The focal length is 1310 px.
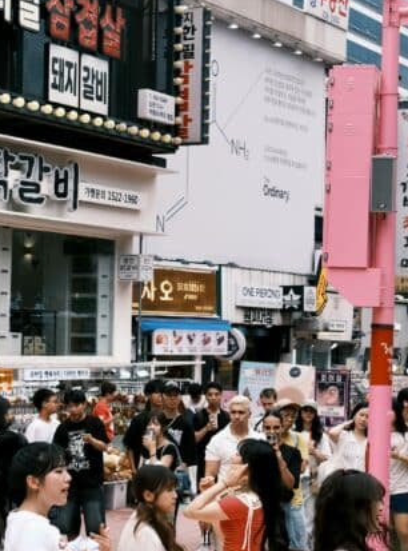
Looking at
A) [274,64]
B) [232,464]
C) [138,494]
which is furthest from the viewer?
[274,64]

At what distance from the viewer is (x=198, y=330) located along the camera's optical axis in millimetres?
28294

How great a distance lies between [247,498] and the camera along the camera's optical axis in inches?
295

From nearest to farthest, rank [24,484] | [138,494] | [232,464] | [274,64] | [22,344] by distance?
[24,484] → [138,494] → [232,464] → [22,344] → [274,64]

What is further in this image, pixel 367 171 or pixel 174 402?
pixel 174 402

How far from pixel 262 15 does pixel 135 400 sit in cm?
1566

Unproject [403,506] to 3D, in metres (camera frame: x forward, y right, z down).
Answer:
(13.11, 1.96, 2.28)

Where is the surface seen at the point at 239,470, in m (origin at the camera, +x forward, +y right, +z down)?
(7.67, 0.20, 1.13)

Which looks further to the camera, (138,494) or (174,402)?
(174,402)

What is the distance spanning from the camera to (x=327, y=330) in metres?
36.4

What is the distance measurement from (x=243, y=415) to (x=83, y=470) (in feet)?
7.63

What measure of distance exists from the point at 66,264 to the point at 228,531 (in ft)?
52.5

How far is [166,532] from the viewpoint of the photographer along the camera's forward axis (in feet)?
21.4

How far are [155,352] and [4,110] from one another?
29.6ft

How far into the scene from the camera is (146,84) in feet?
75.2

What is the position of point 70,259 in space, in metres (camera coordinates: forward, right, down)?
(23.19, -2.38, -0.28)

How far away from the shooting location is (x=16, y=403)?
1926cm

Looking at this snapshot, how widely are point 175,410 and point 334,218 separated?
617 centimetres

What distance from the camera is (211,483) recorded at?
9031 mm

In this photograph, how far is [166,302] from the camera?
28.6 metres

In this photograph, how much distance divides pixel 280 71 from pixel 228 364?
8.44 metres

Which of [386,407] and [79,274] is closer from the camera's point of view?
[386,407]

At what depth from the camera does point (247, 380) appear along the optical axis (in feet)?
63.0
